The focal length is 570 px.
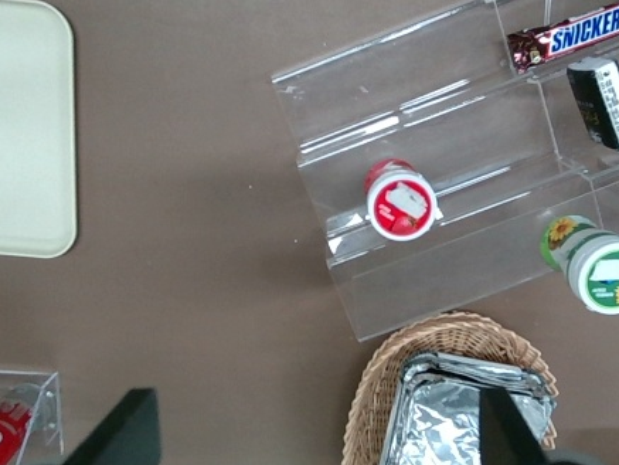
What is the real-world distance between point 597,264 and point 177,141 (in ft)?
1.365

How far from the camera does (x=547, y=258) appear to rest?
429mm

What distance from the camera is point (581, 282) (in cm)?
35.7

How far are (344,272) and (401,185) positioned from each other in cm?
20.3

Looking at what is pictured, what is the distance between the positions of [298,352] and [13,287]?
1.039 feet

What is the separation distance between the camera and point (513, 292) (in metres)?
0.612

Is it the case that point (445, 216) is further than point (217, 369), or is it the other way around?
point (217, 369)

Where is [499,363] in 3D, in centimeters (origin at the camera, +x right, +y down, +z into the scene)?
(20.1, 13.9, 59.0)

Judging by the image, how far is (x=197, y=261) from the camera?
626mm

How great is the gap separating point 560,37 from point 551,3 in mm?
73

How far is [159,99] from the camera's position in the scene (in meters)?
0.577

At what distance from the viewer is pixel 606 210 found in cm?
46.0

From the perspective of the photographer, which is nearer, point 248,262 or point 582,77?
point 582,77

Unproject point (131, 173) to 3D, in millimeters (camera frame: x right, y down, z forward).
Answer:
(-184, -62, 601)

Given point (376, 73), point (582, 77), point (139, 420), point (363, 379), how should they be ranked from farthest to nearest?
point (363, 379)
point (376, 73)
point (582, 77)
point (139, 420)

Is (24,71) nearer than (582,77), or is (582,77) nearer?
(582,77)

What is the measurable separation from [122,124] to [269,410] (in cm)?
35.9

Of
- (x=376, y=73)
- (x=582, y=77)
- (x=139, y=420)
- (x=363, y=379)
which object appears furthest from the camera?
(x=363, y=379)

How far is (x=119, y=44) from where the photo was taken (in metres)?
0.562

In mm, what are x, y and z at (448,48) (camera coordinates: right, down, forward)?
(137, -181, 536)

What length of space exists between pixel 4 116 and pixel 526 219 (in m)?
0.521

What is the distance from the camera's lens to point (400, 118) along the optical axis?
0.556 meters

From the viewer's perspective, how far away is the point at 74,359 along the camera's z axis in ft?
2.209
